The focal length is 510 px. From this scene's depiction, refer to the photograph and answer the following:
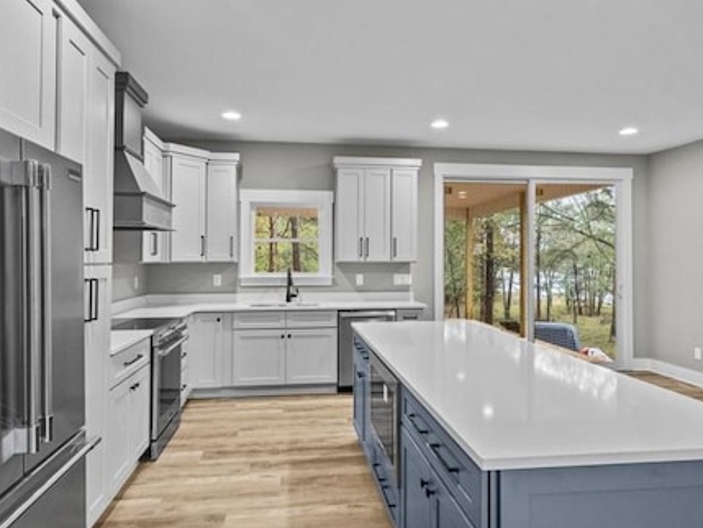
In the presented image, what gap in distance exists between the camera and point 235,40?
301 cm

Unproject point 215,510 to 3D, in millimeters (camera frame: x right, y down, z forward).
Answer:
(-712, 1294, 2698)

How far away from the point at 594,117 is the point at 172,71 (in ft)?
11.4

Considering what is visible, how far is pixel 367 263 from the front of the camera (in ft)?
18.3

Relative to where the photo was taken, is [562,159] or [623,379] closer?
[623,379]

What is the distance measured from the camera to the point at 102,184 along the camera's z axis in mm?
2453

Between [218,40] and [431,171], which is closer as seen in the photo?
[218,40]

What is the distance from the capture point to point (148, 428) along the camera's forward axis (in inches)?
129

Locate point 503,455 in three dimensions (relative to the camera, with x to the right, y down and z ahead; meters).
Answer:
(0.34, 0.42, 1.13)

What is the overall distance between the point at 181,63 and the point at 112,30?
521 millimetres

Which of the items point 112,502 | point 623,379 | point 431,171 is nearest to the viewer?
point 623,379

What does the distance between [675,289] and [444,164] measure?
9.50 ft

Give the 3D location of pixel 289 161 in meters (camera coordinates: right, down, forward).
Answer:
(-0.66, -1.09, 5.49)

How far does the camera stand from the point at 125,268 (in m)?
4.62

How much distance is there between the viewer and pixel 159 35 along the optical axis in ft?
9.69

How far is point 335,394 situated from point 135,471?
2151 mm

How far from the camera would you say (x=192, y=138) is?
209 inches

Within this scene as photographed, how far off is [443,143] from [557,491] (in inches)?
188

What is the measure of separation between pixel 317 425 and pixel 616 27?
10.9ft

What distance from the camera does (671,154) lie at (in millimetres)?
5687

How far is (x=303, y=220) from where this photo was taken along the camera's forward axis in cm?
557

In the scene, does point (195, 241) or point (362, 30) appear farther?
point (195, 241)

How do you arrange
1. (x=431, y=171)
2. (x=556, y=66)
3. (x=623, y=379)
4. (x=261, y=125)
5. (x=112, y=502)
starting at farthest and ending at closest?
(x=431, y=171)
(x=261, y=125)
(x=556, y=66)
(x=112, y=502)
(x=623, y=379)
